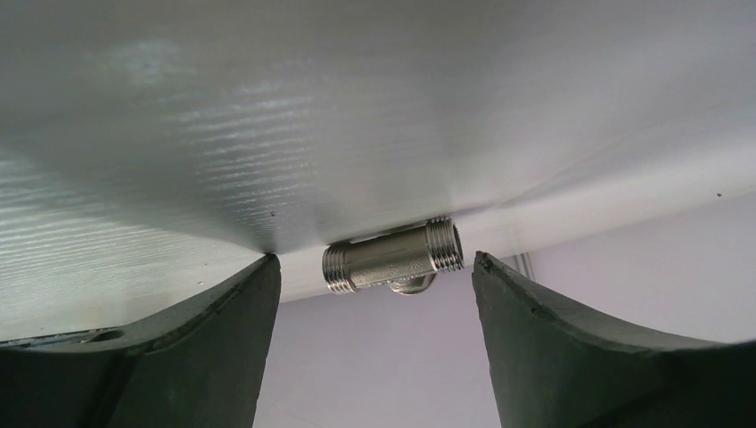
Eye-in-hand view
Input: How far must I translate sideways so my jaws align with the silvery threaded metal fitting?
Output: Right by 9 mm
